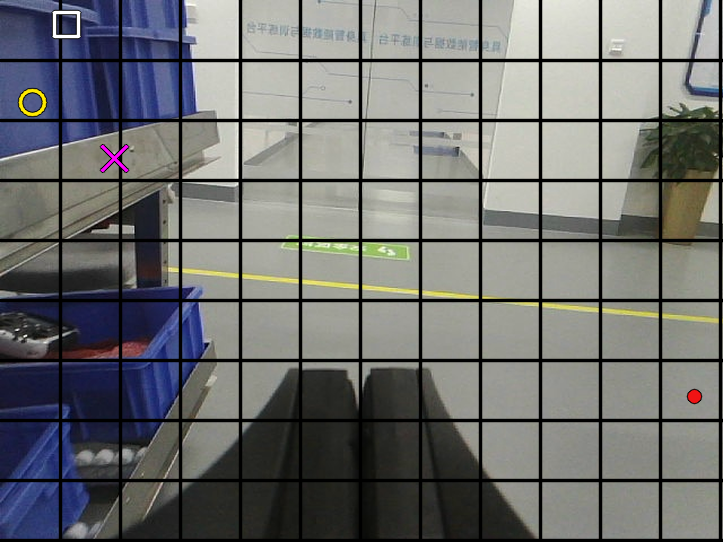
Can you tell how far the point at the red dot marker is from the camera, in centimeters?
Approximately 189.5 cm

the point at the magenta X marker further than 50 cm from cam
Yes

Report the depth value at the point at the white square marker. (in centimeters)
Approximately 64.8 cm

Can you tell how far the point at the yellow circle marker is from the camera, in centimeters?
Approximately 59.8 cm

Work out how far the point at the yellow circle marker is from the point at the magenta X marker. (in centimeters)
Approximately 15.9 cm

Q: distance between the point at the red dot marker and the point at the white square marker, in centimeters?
Approximately 209.7 cm

